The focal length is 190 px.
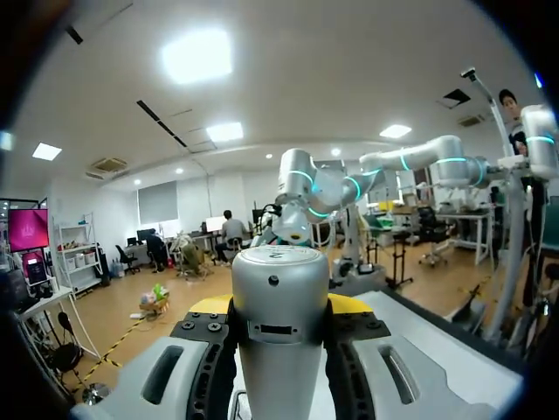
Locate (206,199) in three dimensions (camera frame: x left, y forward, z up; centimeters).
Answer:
(208.4, 466.3, 47.0)

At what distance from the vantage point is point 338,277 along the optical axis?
2291mm

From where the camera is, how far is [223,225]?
3.792 meters

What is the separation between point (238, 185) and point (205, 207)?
1058 mm

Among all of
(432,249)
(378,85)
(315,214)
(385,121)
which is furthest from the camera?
(385,121)

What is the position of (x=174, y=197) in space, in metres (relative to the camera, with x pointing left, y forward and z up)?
(3.059, 4.493, 0.536)

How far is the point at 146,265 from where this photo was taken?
13.454ft

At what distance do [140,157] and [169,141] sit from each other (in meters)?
0.915

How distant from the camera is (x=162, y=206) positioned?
4.409 metres

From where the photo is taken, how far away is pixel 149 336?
1.277 meters

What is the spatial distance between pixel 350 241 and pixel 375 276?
1.863 feet

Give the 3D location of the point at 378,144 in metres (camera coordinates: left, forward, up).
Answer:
(-2.497, 4.170, 1.893)

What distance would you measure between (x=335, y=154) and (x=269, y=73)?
11.700 ft

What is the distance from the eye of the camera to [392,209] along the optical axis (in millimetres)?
4103

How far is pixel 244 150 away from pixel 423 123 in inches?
161.59

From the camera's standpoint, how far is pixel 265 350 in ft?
0.241

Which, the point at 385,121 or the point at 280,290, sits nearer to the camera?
the point at 280,290

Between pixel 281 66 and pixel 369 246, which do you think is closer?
pixel 281 66

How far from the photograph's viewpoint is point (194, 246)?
3.295 m

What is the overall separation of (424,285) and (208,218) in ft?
15.944

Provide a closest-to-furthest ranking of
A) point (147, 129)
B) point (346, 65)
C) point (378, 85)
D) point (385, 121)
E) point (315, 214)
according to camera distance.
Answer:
1. point (315, 214)
2. point (346, 65)
3. point (378, 85)
4. point (147, 129)
5. point (385, 121)

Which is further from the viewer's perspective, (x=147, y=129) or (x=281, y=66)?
(x=147, y=129)

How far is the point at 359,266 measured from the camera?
82.70 inches
